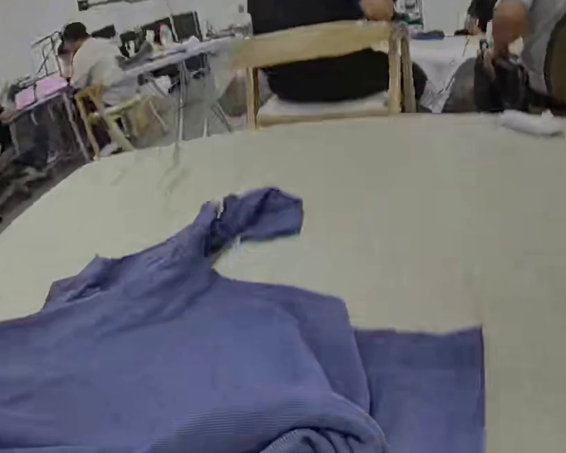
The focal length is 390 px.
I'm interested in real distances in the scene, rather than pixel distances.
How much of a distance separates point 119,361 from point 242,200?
0.285 meters

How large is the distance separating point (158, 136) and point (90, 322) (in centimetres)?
337.1

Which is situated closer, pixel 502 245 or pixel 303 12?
pixel 502 245

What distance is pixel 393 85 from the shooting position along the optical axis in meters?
1.192

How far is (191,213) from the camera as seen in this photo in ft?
2.142

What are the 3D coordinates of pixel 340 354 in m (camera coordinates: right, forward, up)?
(0.047, 0.314, -0.106)

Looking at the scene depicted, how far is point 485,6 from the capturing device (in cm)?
242.2

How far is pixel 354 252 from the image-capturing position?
45.2 centimetres

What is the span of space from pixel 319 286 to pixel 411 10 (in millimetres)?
6516

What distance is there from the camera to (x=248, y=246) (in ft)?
1.706

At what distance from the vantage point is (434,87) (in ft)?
5.472

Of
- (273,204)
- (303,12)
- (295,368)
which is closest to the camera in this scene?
(295,368)

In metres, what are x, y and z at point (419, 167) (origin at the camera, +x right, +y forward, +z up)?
(0.219, 0.618, 0.102)

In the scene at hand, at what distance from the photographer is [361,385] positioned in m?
0.283

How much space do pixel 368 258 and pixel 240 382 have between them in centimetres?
20.9

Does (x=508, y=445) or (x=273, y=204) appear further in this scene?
(x=273, y=204)

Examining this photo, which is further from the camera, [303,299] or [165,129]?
[165,129]

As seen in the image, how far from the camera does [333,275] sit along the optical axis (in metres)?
0.427

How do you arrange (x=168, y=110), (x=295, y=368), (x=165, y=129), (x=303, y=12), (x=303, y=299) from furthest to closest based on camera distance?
(x=168, y=110), (x=165, y=129), (x=303, y=12), (x=303, y=299), (x=295, y=368)

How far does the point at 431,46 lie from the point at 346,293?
1.859 m

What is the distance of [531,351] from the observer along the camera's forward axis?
272mm

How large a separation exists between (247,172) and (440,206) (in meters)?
0.378

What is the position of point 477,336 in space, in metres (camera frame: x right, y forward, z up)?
(0.164, 0.294, -0.091)
